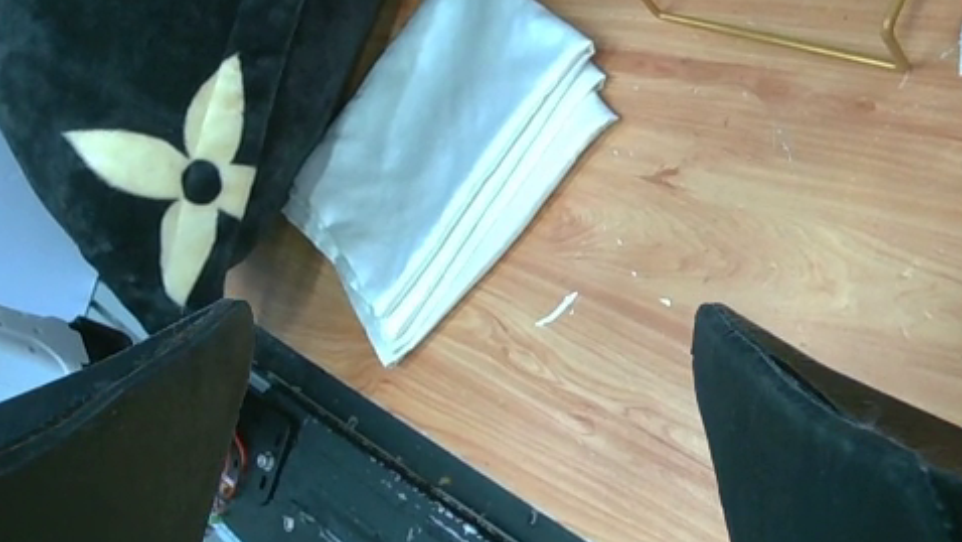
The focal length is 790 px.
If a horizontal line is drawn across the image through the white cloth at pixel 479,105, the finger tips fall below it.
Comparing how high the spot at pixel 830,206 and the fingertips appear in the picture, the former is higher.
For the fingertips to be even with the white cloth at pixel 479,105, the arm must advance 31.4 cm.
